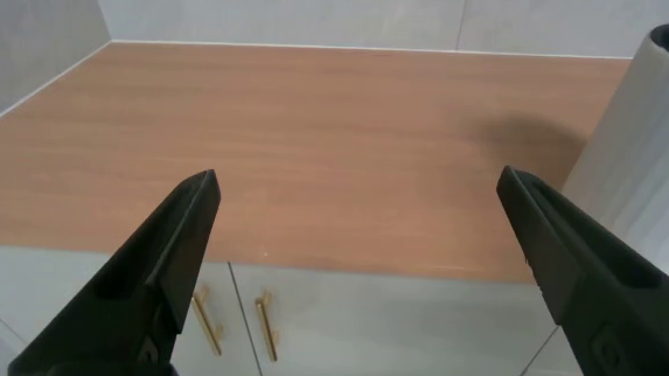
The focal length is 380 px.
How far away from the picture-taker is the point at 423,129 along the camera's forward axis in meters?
0.586

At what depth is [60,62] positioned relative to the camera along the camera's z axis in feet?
2.455

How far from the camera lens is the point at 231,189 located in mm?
469

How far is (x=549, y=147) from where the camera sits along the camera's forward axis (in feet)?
1.795

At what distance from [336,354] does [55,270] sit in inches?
14.64

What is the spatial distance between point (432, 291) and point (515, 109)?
391 millimetres

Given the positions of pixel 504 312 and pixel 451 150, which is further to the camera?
pixel 451 150

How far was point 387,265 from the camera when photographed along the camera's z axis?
380 mm

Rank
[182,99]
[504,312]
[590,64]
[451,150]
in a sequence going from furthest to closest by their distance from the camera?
[590,64], [182,99], [451,150], [504,312]

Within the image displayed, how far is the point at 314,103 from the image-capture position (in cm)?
64.8

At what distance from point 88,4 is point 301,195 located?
0.721 meters

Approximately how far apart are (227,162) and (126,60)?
18.61 inches

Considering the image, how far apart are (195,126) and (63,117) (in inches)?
9.02

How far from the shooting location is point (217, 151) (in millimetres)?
534

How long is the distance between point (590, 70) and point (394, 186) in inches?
23.41

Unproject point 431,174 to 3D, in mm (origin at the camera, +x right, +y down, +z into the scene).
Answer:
(125, -17, 497)

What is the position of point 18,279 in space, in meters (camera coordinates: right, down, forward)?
(-0.387, 0.112, 0.452)

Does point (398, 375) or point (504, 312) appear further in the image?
point (398, 375)

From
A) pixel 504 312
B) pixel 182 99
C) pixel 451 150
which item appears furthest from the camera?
pixel 182 99

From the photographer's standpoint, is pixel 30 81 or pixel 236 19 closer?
pixel 30 81

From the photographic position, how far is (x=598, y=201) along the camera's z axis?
36.8cm

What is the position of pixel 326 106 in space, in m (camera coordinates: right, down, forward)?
(-0.015, -0.135, 0.637)

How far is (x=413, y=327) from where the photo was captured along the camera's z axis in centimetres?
46.8
